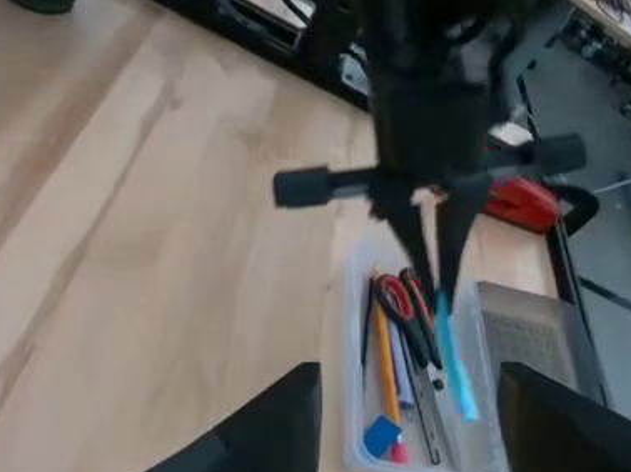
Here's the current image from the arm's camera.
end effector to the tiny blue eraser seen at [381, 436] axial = 238 millimeters.
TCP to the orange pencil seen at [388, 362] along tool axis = 302 millimeters.
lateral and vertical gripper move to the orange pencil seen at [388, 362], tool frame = Right 15 millimeters, down 158 millimeters.
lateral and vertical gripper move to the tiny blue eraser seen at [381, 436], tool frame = Right 8 millimeters, down 184 millimeters.
